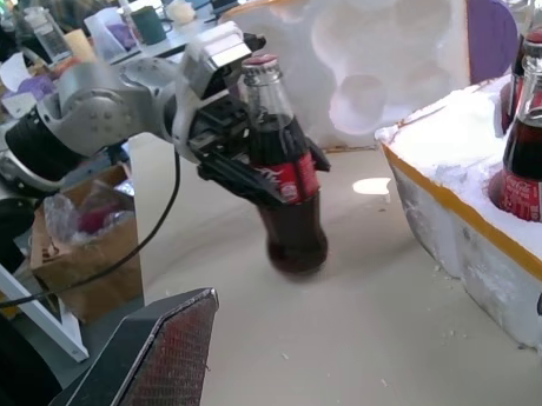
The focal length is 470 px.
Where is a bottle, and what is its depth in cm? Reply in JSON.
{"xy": [278, 147], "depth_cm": 34.2}
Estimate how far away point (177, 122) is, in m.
0.355
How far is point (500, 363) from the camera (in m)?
0.312
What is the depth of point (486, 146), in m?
0.342
